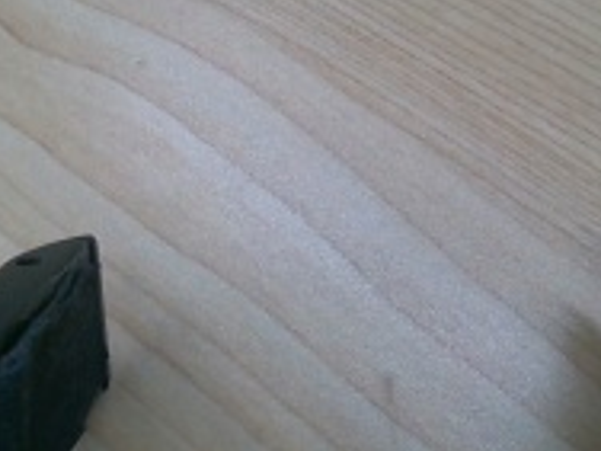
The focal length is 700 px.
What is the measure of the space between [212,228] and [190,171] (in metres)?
0.012

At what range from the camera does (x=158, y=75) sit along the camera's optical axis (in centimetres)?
13.1

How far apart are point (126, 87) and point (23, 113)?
0.062ft

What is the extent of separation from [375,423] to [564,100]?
7.0cm

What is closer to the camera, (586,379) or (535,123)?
(586,379)

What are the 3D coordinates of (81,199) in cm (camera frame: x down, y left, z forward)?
(-0.4, 3.7, 11.7)

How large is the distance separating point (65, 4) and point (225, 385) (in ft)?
0.281

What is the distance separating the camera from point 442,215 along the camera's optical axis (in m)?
0.115

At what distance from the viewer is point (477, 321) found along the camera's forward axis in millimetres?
107

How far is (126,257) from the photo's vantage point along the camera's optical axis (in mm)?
112

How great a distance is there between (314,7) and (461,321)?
0.070 meters

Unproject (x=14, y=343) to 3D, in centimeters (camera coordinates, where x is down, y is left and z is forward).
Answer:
(1.1, 2.7, 6.5)

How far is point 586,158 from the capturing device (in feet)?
0.397

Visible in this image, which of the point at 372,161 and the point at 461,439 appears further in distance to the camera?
the point at 372,161

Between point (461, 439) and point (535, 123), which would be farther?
point (535, 123)

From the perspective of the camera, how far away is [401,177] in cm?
11.9

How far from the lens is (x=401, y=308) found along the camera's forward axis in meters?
0.108

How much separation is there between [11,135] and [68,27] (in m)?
0.027

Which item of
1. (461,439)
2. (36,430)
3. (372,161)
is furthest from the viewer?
(372,161)

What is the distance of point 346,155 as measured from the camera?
121mm

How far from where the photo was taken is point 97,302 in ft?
0.283

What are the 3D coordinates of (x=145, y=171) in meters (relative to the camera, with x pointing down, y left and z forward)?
(-0.009, 0.027, 0.120)

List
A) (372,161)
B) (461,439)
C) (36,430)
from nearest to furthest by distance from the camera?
(36,430) < (461,439) < (372,161)
